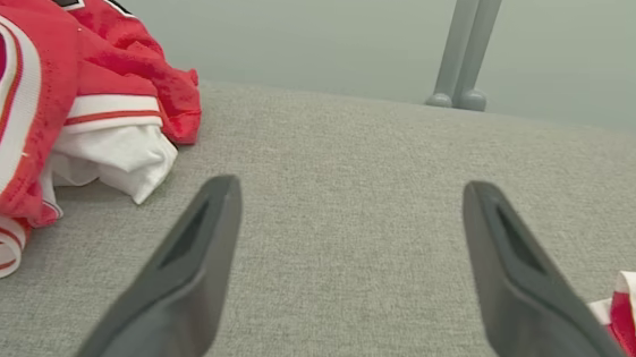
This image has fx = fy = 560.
- So how far away from us is the spot at <69, 82> in this picture (mm)? A rough figure will do. Don't use digits.
- Two hundred forty-two millimetres
- Depth to the spot at <439, 328>, please. Measure in mm. A rough figure will do. Don't use digits.
- Two hundred forty-six millimetres
- I'd like the distance from the camera to the spot at <78, 86>. Measure in mm. A rough figure will do. Don't use digits.
- Two hundred fifty-seven millimetres
